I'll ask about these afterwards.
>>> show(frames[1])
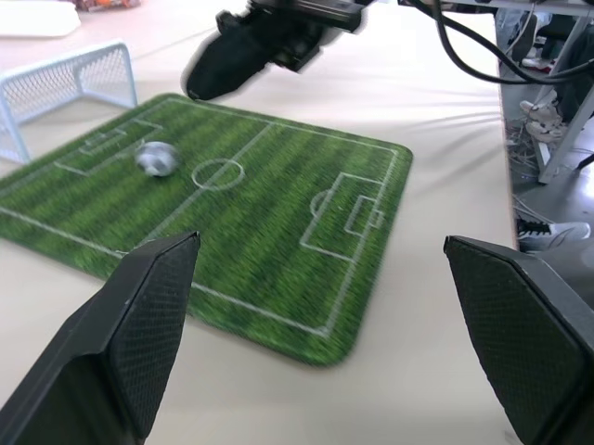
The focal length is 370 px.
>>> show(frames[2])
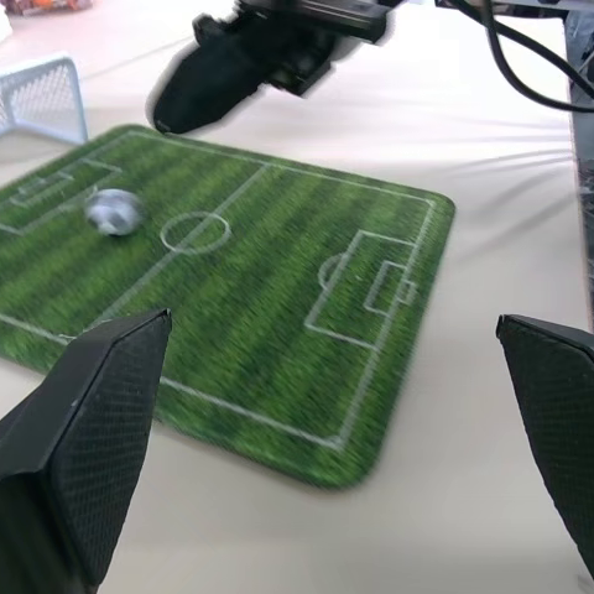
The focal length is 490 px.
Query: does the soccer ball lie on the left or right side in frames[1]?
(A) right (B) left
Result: B
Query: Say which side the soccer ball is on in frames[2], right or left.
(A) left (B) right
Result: A
